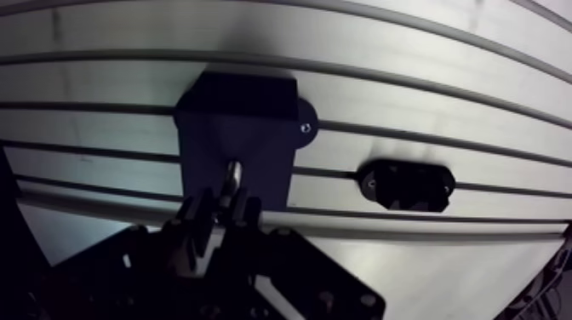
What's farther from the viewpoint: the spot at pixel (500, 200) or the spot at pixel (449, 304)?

The spot at pixel (449, 304)

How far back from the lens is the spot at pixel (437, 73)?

~0.239 m

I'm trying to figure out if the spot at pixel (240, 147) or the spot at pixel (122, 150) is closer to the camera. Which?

The spot at pixel (240, 147)

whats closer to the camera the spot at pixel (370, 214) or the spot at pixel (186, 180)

The spot at pixel (186, 180)

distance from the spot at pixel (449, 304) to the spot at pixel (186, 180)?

~0.457 m

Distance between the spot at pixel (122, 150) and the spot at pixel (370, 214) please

~0.263 m

